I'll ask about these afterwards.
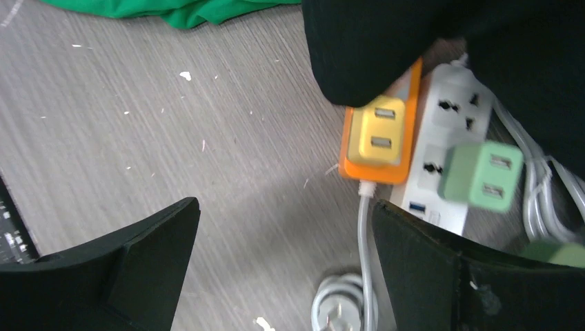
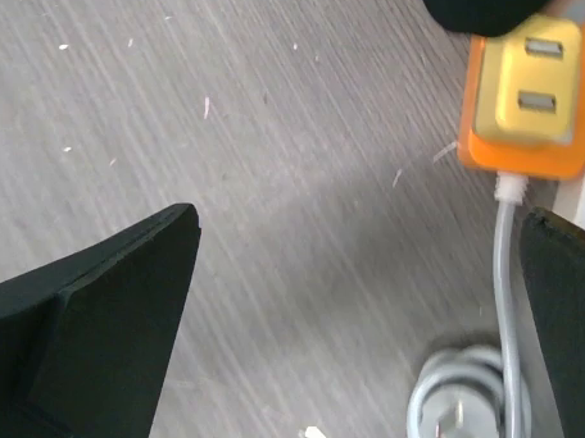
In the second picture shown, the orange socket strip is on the right.
